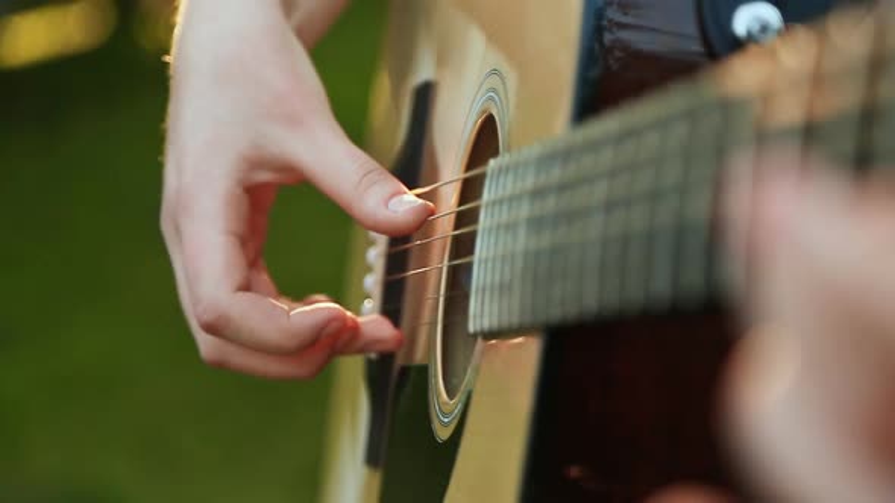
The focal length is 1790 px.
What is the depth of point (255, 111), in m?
0.633
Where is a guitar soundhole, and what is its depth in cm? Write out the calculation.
Pixel: (460, 265)
Endpoints: (448, 396), (487, 114)
Size in pixels = sqrt((487 - 448)^2 + (396 - 114)^2) = 285 px
Actual size: about 9.8 cm
Distance from the camera = focal length * actual size / size in pixels = 1790 * 9.8 / 285 = 61.6 cm
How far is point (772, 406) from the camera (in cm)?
39.5
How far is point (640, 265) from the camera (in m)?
0.448
